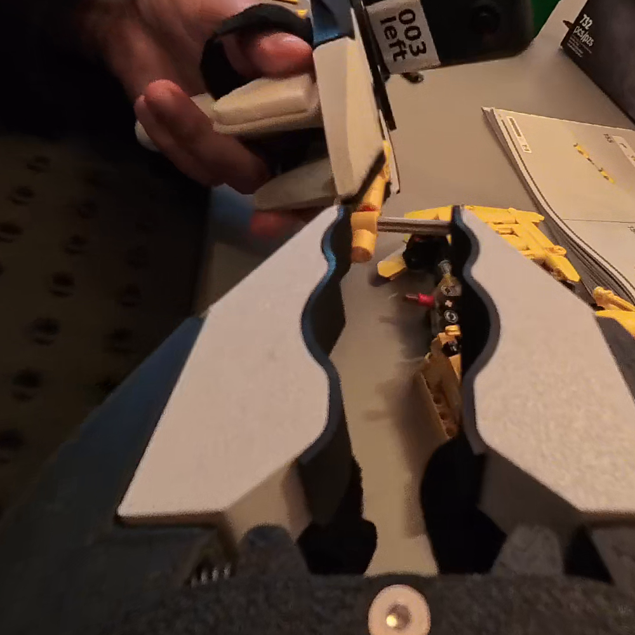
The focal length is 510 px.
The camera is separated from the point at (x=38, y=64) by 0.26 m.
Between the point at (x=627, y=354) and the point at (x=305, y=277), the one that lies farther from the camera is the point at (x=305, y=277).
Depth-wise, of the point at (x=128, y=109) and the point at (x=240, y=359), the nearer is the point at (x=240, y=359).
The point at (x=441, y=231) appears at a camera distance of 0.24 m.
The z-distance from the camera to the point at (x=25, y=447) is 0.19 m.
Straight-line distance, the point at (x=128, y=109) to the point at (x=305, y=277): 0.24 m.
